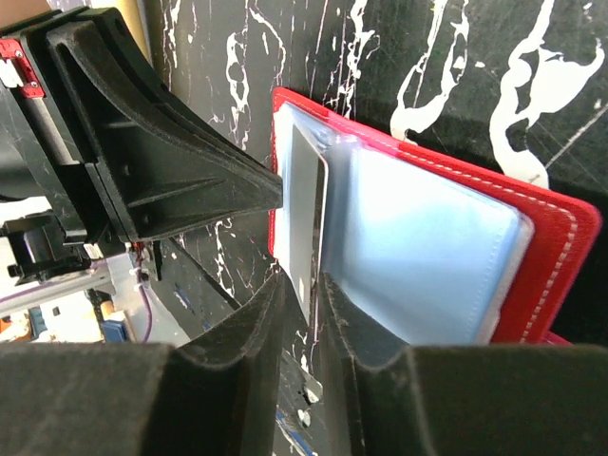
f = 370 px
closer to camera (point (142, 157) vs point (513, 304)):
point (513, 304)
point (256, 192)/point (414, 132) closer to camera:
point (414, 132)
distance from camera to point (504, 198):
0.113 meters
